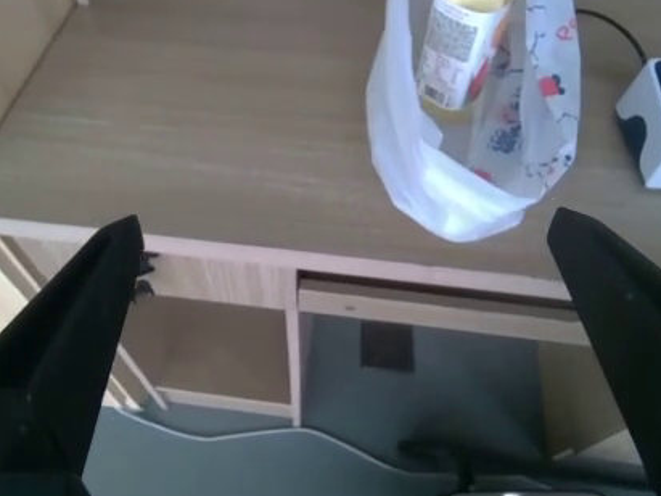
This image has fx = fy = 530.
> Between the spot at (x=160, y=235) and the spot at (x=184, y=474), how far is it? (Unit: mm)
~734 mm
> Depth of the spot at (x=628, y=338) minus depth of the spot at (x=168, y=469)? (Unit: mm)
About -918 mm.
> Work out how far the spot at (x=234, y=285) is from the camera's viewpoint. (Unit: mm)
It's roughly 559 mm from the lens.
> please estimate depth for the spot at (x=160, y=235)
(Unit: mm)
460 mm from the camera.
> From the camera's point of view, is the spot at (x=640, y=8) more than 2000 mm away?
No.
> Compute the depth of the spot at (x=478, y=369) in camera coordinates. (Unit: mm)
Depth: 1173 mm.
